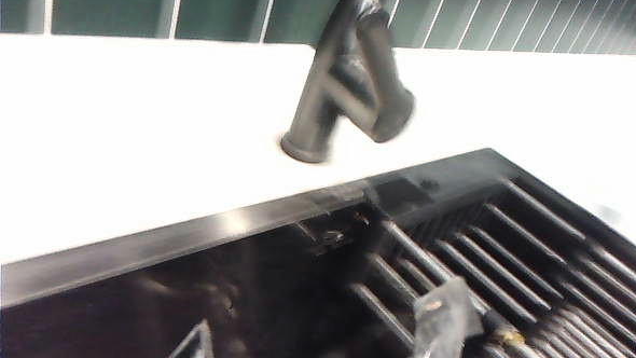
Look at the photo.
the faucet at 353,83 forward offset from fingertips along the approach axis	9.8 inches.
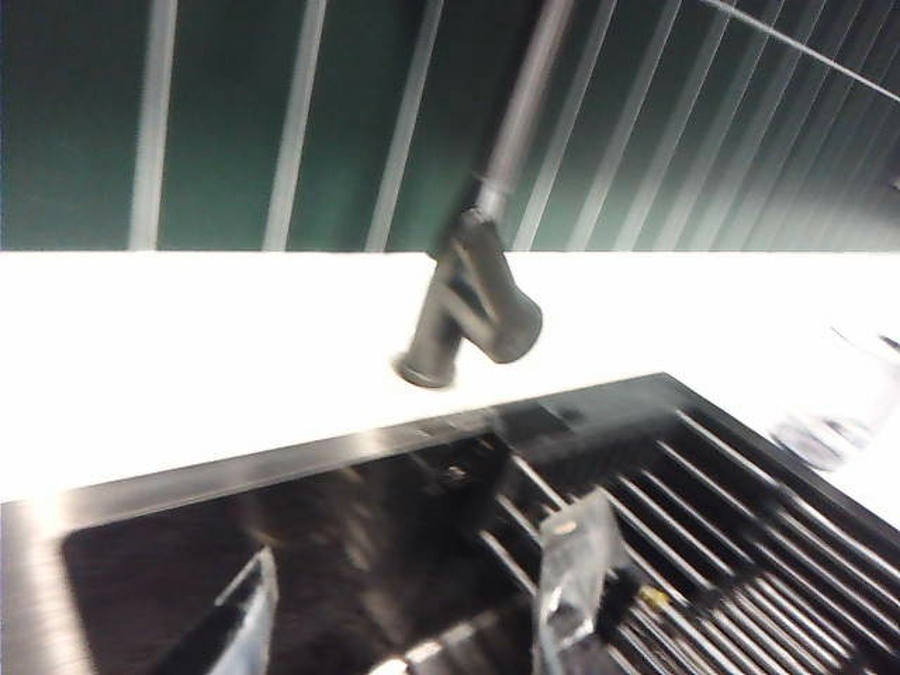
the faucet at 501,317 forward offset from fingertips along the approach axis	9.6 inches.
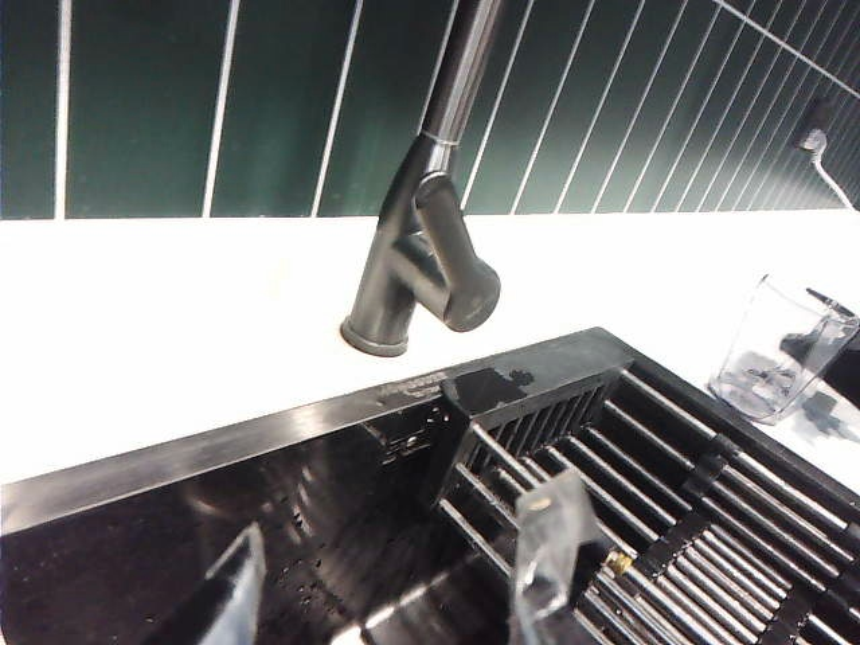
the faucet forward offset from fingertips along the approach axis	10.2 inches.
